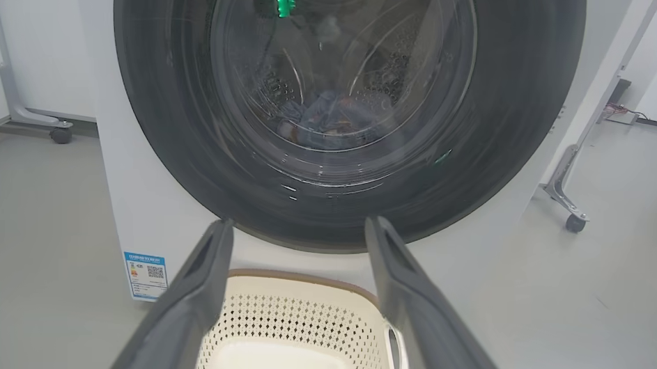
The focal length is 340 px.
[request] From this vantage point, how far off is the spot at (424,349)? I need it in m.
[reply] Approximately 0.071 m.
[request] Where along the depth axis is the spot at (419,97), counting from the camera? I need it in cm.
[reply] About 40.3 cm.
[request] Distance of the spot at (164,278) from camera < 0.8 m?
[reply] Yes
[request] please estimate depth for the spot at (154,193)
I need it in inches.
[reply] Depth: 17.0 in.
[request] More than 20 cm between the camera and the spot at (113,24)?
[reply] Yes
